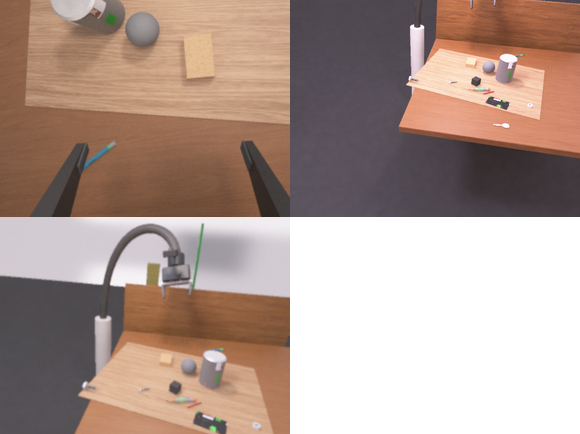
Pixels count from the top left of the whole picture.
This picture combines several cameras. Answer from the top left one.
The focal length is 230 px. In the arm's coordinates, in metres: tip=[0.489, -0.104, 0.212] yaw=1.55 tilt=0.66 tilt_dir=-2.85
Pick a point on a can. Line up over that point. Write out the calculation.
Can: pixel (87, 2)
Going straight down, the gripper lands at: (198, 106)
Gap right in the image ≈ -0.141 m
Gap up in the image ≈ 0.150 m
Image right, in the arm's axes = (cos(yaw), sin(yaw)) = (cos(1.55), sin(1.55)) = (0.021, 1.000)
Image up, in the arm's axes = (-sin(yaw), cos(yaw)) = (-1.000, 0.021)
Move = gap right × image right + gap up × image up = -0.141 × (0.021, 1.000) + 0.150 × (-1.000, 0.021) = (-0.153, -0.138) m
Target = tip + move = (0.489, -0.104) + (-0.153, -0.138) = (0.336, -0.242) m
Distance to move = √((-0.153)² + (-0.138)²) = 0.206 m
Lined up before moving (within 0.02 m)? 0.206 ≥ 0.02, so no
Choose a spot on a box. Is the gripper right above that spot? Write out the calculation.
Box: pixel (199, 55)
Going straight down, the gripper lands at: (198, 106)
Gap right in the image ≈ 0.004 m
Gap up in the image ≈ 0.082 m
Image right, in the arm's axes = (cos(yaw), sin(yaw)) = (cos(1.55), sin(1.55)) = (0.021, 1.000)
Image up, in the arm's axes = (-sin(yaw), cos(yaw)) = (-1.000, 0.021)
Move = gap right × image right + gap up × image up = 0.004 × (0.021, 1.000) + 0.082 × (-1.000, 0.021) = (-0.082, 0.006) m
Target = tip + move = (0.489, -0.104) + (-0.082, 0.006) = (0.407, -0.098) m
Distance to move = √((-0.082)² + 0.006²) = 0.082 m
Lined up (within 0.02 m)? 0.082 ≥ 0.02, so no
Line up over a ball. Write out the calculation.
Ball: pixel (142, 29)
Going straight down, the gripper lands at: (198, 106)
Gap right in the image ≈ -0.079 m
Gap up in the image ≈ 0.122 m
Image right, in the arm's axes = (cos(yaw), sin(yaw)) = (cos(1.55), sin(1.55)) = (0.021, 1.000)
Image up, in the arm's axes = (-sin(yaw), cos(yaw)) = (-1.000, 0.021)
Move = gap right × image right + gap up × image up = -0.079 × (0.021, 1.000) + 0.122 × (-1.000, 0.021) = (-0.124, -0.076) m
Target = tip + move = (0.489, -0.104) + (-0.124, -0.076) = (0.365, -0.180) m
Distance to move = √((-0.124)² + (-0.076)²) = 0.145 m
Lined up before moving (within 0.02 m)? 0.145 ≥ 0.02, so no
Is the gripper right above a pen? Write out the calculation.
Pen: pixel (100, 154)
Going straight down, the gripper lands at: (198, 106)
Gap right in the image ≈ -0.176 m
Gap up in the image ≈ -0.089 m
Image right, in the arm's axes = (cos(yaw), sin(yaw)) = (cos(1.55), sin(1.55)) = (0.021, 1.000)
Image up, in the arm's axes = (-sin(yaw), cos(yaw)) = (-1.000, 0.021)
Move = gap right × image right + gap up × image up = -0.176 × (0.021, 1.000) + (-0.089) × (-1.000, 0.021) = (0.085, -0.178) m
Target = tip + move = (0.489, -0.104) + (0.085, -0.178) = (0.574, -0.282) m
Distance to move = √(0.085² + (-0.178)²) = 0.197 m
Lined up (within 0.02 m)? 0.197 ≥ 0.02, so no
